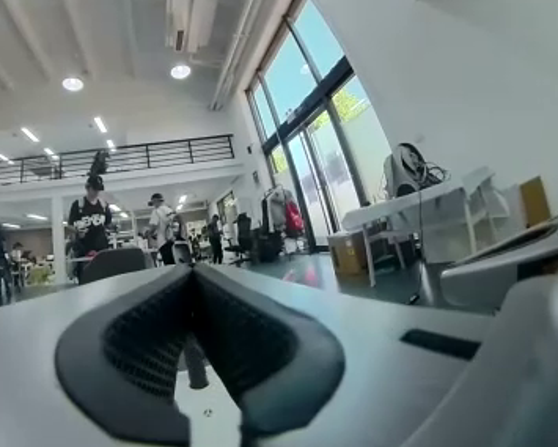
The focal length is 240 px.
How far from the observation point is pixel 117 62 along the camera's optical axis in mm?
4573

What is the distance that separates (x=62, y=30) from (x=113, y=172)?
4163 millimetres

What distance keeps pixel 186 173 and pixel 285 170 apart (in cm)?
275.1

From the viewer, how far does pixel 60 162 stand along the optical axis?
4752mm

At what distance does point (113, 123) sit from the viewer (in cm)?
539.4

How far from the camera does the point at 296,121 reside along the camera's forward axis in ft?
15.238

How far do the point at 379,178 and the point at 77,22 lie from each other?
23.100 ft

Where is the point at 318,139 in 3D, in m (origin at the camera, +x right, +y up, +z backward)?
(0.788, 1.513, -4.398)

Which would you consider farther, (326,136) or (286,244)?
(286,244)

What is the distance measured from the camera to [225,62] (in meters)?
5.016

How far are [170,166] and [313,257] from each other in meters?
4.304

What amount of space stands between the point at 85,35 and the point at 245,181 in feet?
20.070

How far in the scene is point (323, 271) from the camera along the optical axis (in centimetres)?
360.9

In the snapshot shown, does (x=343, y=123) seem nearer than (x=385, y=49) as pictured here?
No

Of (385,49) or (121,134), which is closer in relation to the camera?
(385,49)

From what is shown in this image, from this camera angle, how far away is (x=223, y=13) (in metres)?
4.158

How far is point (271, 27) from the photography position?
3978 mm

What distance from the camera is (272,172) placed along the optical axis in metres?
6.163

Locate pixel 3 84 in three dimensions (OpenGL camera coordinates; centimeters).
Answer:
(-771.1, 355.5, -290.2)

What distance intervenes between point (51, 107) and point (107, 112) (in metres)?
1.852

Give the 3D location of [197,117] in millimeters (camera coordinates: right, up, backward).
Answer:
(-2387, 3218, -6454)
